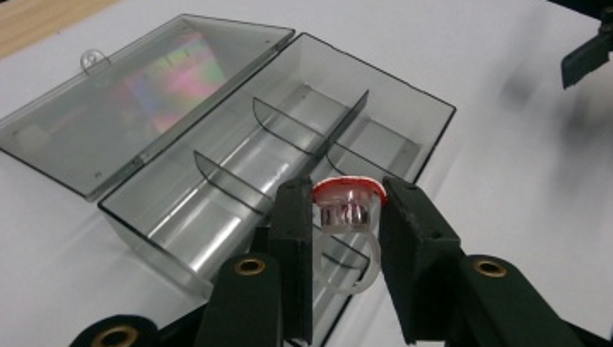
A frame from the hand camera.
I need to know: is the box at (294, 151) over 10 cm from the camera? yes
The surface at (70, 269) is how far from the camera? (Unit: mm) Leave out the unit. 200
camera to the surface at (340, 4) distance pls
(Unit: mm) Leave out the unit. 383
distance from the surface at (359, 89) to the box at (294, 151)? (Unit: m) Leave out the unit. 0.068
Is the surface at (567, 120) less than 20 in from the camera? yes
